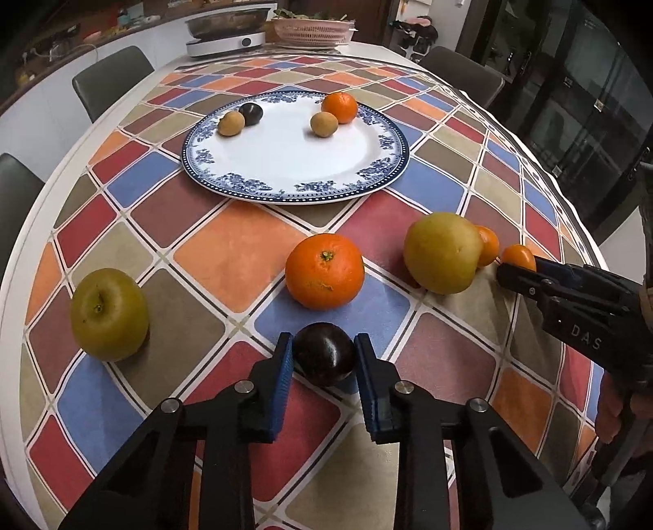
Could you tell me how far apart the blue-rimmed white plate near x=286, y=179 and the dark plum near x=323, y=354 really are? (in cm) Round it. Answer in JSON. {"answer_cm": 13}
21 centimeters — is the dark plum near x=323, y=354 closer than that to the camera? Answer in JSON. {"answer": true}
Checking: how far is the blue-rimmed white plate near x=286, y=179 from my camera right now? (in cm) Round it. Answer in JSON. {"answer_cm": 18}
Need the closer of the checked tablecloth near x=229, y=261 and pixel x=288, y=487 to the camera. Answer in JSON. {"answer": "pixel x=288, y=487"}
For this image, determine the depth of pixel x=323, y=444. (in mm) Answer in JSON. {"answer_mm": 103}
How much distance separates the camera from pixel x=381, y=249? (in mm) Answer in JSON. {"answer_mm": 162}
